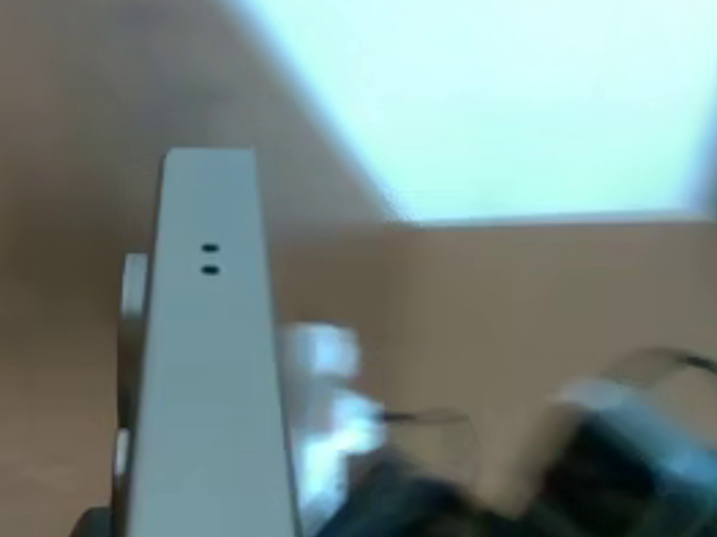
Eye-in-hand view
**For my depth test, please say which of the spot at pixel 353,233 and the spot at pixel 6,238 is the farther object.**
spot at pixel 353,233

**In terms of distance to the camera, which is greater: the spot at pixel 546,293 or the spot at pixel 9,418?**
spot at pixel 546,293

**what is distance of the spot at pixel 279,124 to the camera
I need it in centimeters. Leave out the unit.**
77.8

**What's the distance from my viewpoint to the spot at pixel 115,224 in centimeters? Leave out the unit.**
48.6

